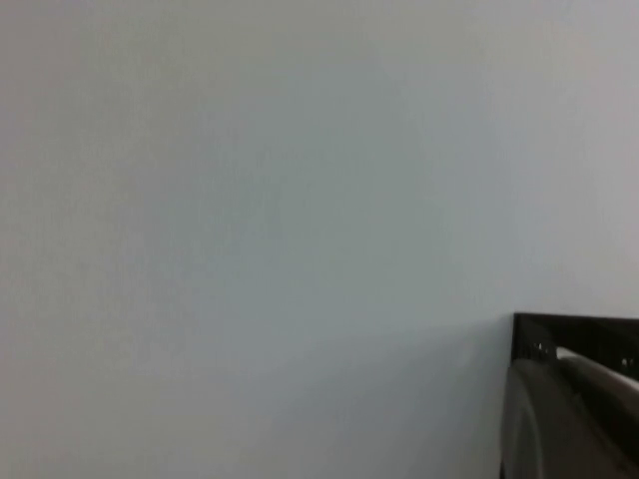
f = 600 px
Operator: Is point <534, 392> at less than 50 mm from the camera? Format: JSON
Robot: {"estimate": false}
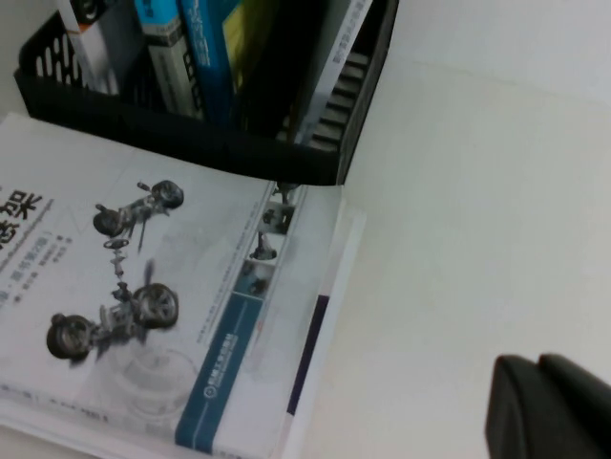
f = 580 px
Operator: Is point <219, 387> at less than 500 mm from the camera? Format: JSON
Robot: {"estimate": true}
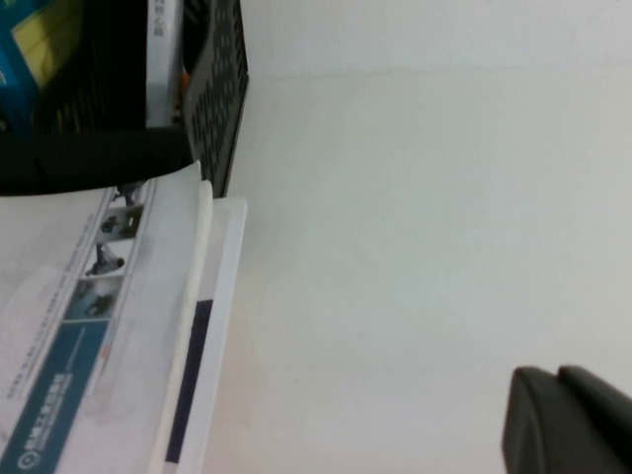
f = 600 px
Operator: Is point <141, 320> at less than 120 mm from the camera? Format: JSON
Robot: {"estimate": false}
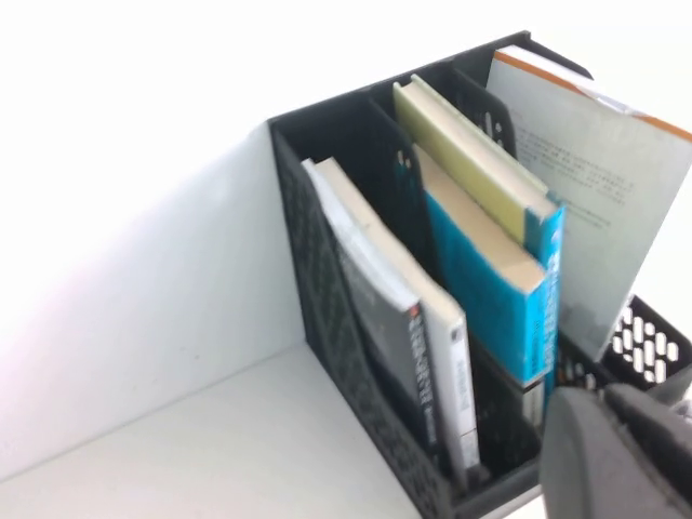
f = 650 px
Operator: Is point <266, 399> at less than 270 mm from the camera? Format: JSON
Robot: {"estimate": false}
